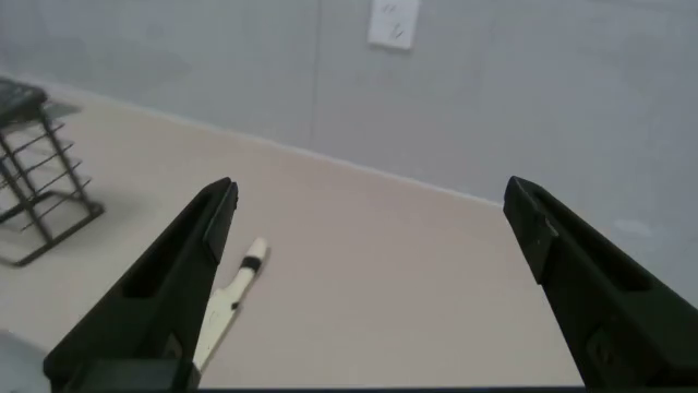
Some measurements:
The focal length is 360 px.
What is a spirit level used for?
It is used to check whether a surface is perfectly horizontal or vertical.
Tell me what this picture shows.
A pale, flat surface against a grey wall, with a dark wire rack on the left, a cream-coloured long object with a black band, and two black gripper fingers in the foreground.
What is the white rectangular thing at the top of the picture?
It is an electrical wall plate.
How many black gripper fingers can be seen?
Two
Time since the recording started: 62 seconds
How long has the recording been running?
62 seconds
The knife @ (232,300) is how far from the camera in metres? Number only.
0.434
